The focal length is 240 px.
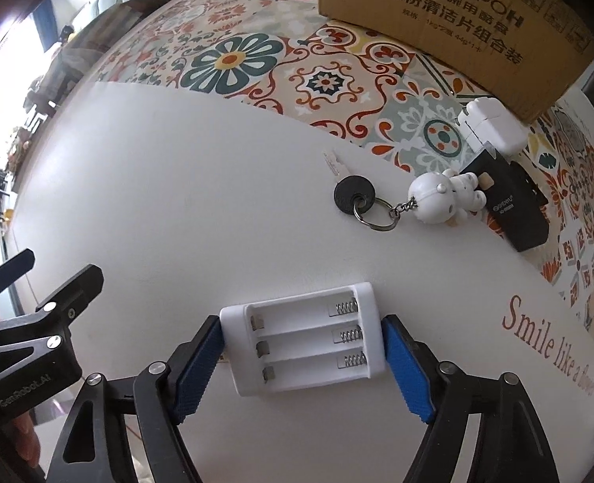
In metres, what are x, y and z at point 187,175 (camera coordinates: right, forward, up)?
(-0.070, 0.142, 0.043)

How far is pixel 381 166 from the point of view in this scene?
132 mm

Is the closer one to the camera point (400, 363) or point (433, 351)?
point (400, 363)

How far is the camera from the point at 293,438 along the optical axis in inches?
4.16

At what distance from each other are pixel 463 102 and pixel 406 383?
0.665 ft

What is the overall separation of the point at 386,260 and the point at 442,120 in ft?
0.370

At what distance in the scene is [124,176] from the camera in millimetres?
150

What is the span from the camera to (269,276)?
0.411 feet

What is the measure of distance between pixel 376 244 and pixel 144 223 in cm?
14.5

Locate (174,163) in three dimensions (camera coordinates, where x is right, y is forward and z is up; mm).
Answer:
(-83, 145, 54)

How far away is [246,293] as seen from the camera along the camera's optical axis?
0.124 metres

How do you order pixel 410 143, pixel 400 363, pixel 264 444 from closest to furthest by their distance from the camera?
pixel 400 363, pixel 264 444, pixel 410 143

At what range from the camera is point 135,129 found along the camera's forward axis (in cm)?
15.9

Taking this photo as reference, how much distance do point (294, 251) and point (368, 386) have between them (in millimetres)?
83

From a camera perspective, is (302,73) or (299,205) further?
(302,73)

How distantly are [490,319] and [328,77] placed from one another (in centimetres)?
19.6

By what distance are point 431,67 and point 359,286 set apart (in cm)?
19.9

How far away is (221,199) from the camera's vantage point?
0.136m

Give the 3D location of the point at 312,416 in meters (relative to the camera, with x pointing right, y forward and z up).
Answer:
(0.008, 0.108, -0.095)

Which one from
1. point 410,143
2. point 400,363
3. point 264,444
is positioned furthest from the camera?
point 410,143

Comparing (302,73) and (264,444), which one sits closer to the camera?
(264,444)

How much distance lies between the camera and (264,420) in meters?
0.109

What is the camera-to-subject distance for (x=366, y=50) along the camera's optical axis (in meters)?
0.155
